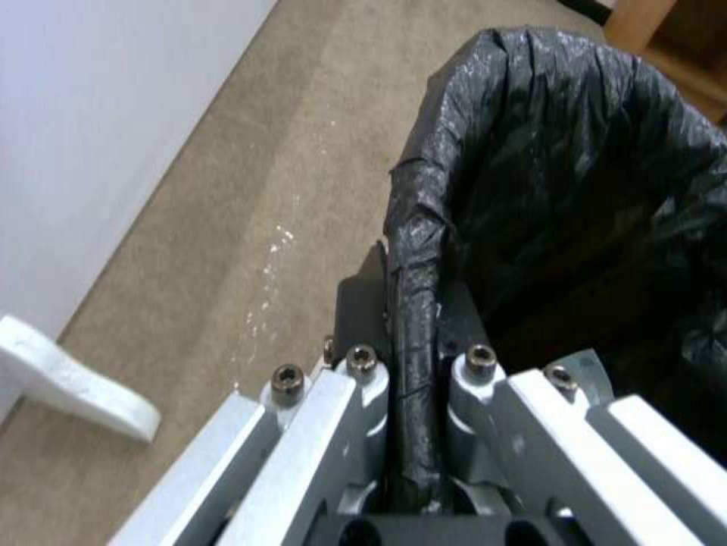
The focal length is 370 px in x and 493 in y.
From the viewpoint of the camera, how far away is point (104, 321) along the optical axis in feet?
1.523

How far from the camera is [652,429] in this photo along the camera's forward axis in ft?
0.225

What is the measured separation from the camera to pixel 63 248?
0.396 meters

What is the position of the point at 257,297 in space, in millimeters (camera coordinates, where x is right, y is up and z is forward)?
(-157, -29, 539)

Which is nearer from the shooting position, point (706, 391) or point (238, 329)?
point (706, 391)

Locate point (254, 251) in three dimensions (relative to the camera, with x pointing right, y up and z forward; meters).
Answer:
(-0.171, 0.023, 0.574)

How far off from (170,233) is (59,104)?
21.3cm

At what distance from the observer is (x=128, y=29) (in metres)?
0.411

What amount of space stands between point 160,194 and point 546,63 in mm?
579

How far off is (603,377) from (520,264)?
87 mm

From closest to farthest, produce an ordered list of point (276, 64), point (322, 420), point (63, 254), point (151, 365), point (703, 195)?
point (322, 420) < point (703, 195) < point (63, 254) < point (151, 365) < point (276, 64)

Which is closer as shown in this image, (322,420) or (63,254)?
(322,420)

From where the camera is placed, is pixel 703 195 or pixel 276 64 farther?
pixel 276 64

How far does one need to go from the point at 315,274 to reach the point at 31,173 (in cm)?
34.7

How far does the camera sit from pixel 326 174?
69.4 cm

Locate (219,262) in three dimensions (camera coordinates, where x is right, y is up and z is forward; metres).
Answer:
(-0.215, 0.010, 0.547)

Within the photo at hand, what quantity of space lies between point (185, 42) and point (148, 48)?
0.092m

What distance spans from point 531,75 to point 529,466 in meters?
0.105

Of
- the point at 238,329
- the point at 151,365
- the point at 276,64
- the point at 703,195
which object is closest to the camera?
the point at 703,195

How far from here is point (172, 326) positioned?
1.596 ft

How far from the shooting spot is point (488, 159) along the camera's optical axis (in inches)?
5.75

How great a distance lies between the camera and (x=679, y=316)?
198mm

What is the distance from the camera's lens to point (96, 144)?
0.407 metres
